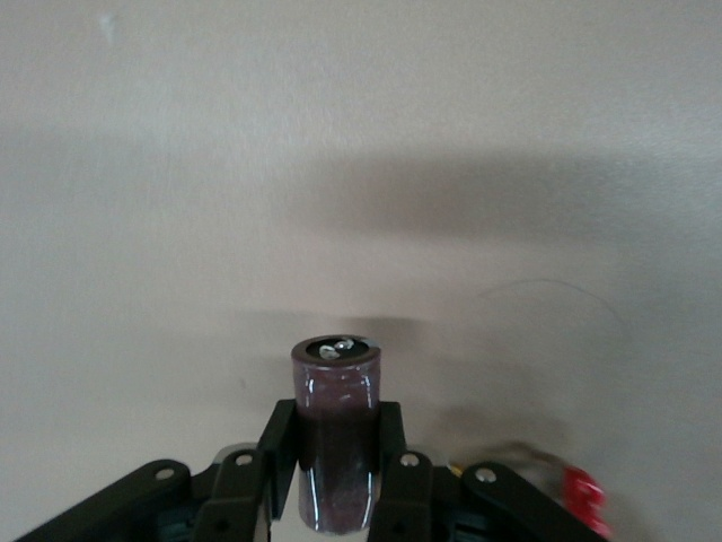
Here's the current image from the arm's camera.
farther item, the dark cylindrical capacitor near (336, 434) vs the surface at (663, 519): the surface at (663, 519)
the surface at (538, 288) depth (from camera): 177mm
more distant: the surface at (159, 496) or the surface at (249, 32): the surface at (249, 32)
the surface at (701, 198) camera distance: 164mm
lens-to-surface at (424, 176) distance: 170mm
